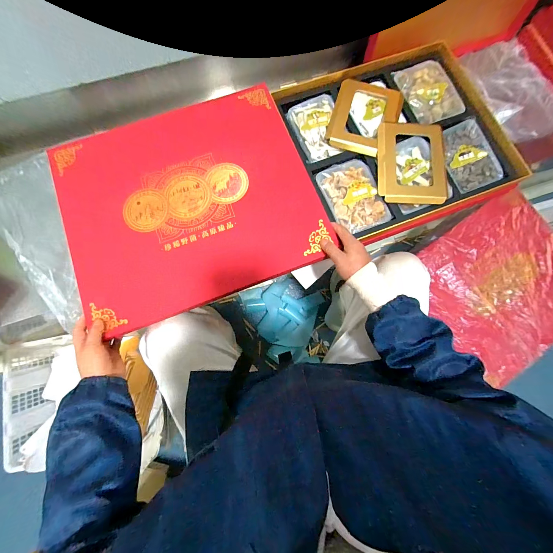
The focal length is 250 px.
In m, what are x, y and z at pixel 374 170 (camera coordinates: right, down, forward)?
(0.226, -0.245, 0.581)

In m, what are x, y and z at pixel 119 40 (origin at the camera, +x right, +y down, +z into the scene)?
(-0.375, -0.562, 0.600)

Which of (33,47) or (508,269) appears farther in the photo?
(508,269)

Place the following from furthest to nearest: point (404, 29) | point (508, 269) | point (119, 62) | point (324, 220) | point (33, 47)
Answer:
point (404, 29)
point (508, 269)
point (119, 62)
point (33, 47)
point (324, 220)

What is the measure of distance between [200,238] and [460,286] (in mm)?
697

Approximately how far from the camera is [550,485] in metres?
0.15

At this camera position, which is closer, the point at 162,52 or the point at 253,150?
the point at 253,150

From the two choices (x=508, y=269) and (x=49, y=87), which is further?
(x=508, y=269)

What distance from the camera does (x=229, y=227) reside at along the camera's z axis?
48.1cm

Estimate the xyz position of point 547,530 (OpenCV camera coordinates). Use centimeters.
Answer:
(15.8, 14.8, 14.7)

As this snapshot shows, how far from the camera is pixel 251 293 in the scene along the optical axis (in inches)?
37.00

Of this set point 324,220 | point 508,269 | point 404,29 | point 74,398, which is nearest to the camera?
point 74,398

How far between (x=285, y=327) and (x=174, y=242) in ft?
1.78

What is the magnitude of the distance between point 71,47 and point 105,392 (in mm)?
741

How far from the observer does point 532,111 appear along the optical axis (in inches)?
27.03

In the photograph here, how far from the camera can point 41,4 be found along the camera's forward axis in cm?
50.9

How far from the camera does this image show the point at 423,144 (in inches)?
22.89

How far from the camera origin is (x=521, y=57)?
27.50 inches

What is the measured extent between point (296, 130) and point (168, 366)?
0.58 m

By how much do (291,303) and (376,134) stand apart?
1.884 ft

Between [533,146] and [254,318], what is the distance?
3.814ft

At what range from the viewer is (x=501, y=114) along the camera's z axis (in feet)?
2.06

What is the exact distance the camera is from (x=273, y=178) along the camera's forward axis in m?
0.51
